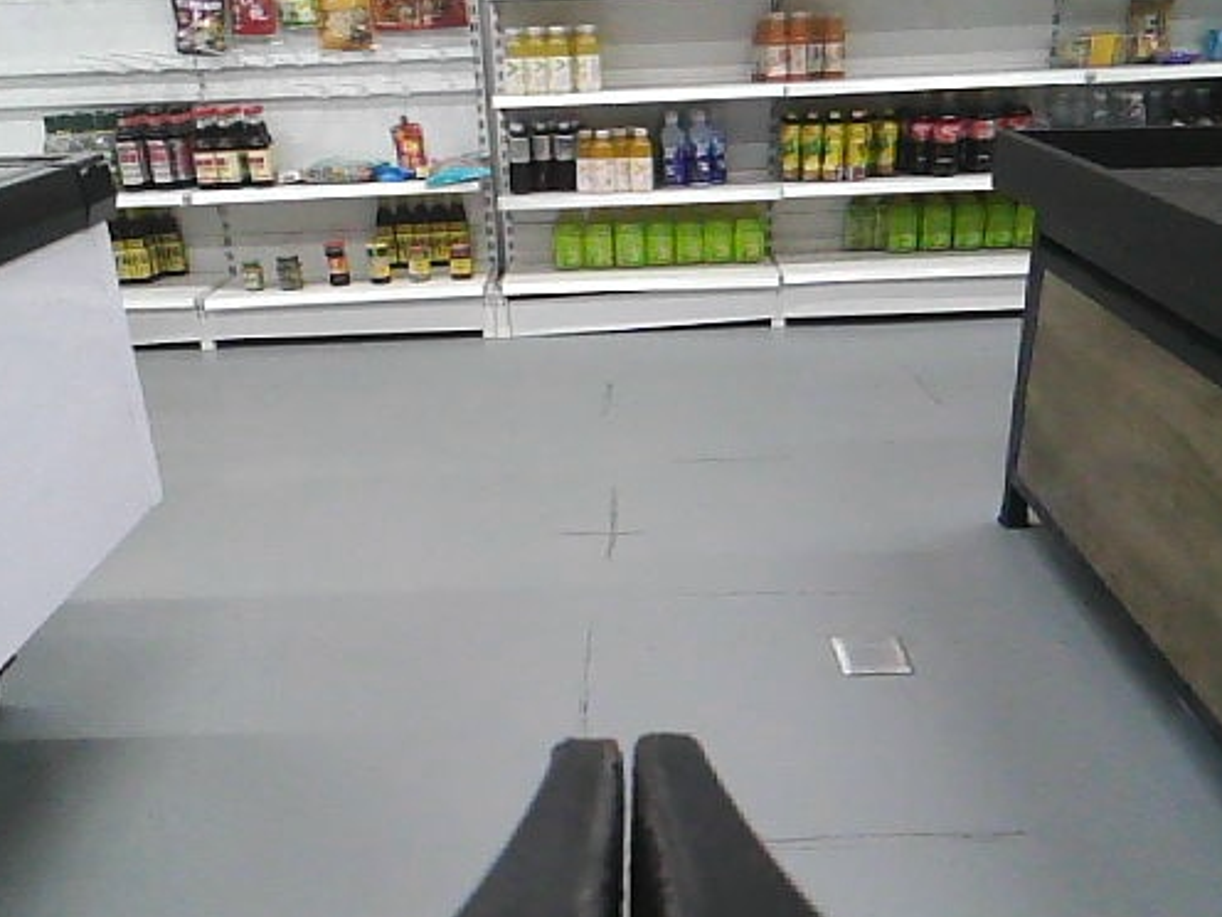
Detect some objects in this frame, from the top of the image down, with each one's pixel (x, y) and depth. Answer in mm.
1. yellow bottle: [585, 40]; 3720 mm
2. white store shelf: [730, 193]; 3908 mm
3. small glass jar: [289, 272]; 3990 mm
4. white store shelf: [725, 277]; 3989 mm
5. white store shelf: [227, 299]; 3991 mm

